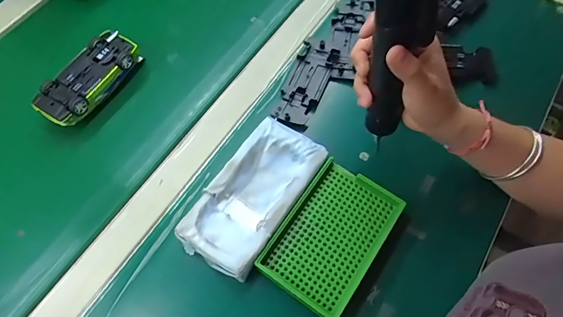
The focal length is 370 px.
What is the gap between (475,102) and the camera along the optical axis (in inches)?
18.87

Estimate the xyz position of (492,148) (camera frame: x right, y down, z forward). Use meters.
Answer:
(0.200, -0.010, 0.357)

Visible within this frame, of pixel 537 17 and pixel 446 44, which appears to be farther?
pixel 537 17

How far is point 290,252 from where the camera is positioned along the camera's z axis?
0.368m

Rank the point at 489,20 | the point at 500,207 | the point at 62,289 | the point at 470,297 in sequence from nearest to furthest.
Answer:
the point at 470,297
the point at 62,289
the point at 500,207
the point at 489,20

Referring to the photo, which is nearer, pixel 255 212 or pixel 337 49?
pixel 255 212

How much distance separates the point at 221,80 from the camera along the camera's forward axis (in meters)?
0.472

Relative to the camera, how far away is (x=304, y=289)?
1.162 ft

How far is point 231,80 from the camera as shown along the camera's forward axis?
47.4 centimetres

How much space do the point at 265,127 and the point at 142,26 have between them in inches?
14.18

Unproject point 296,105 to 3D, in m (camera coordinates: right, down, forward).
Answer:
(0.018, -0.064, 0.447)

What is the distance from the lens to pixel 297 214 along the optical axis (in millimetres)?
381

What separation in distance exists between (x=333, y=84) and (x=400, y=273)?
236 mm

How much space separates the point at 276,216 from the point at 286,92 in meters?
0.161

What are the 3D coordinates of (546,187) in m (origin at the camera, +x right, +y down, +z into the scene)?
(0.264, 0.029, 0.376)

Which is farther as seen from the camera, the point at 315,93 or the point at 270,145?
the point at 315,93

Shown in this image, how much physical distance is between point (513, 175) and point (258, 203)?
256 millimetres

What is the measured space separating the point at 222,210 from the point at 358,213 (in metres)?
0.138

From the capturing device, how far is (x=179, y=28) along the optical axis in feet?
1.966

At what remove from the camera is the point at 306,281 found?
357mm

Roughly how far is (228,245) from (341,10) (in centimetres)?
34.9

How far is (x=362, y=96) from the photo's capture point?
0.345 m

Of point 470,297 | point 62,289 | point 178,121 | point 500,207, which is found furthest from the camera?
point 178,121
